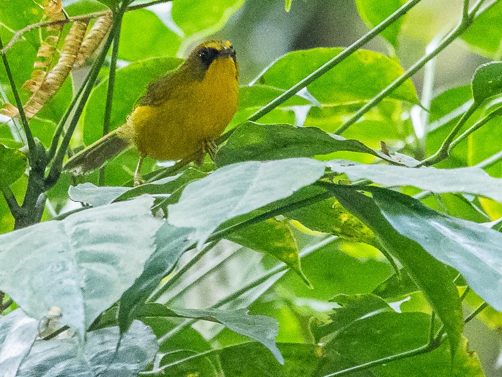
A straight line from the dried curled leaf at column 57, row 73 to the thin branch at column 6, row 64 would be 66 millimetres long.
